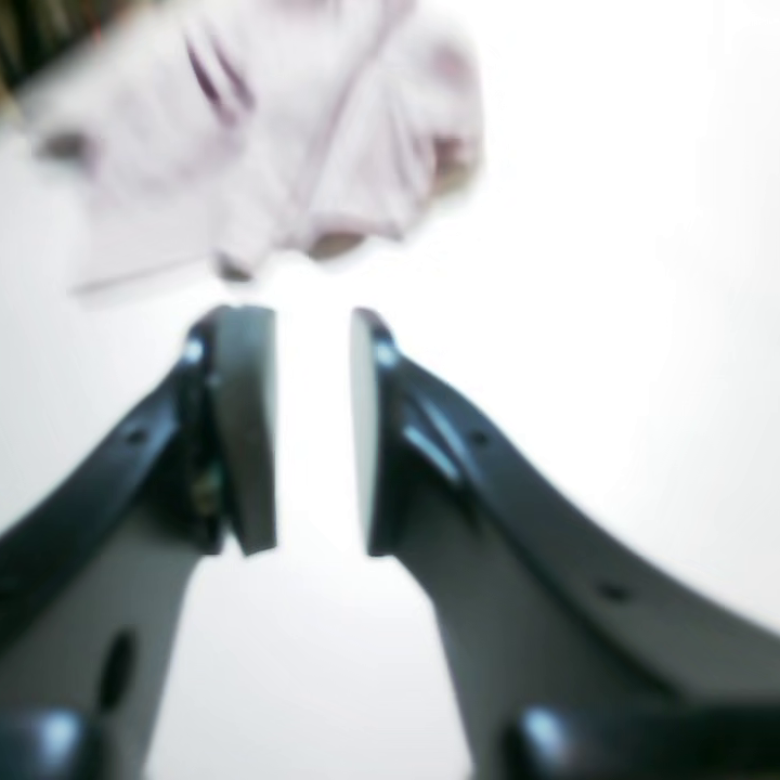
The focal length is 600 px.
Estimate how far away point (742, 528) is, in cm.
23.8
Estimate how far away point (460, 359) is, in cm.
29.7
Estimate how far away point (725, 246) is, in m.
0.309
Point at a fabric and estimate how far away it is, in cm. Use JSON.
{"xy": [282, 128], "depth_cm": 35.1}
